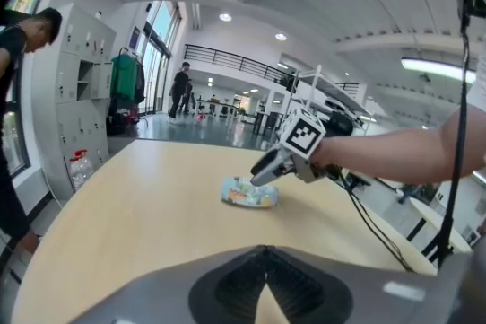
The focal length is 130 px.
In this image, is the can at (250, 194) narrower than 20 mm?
no
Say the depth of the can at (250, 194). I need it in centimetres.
32.5 cm
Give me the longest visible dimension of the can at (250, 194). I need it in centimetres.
14.2 cm
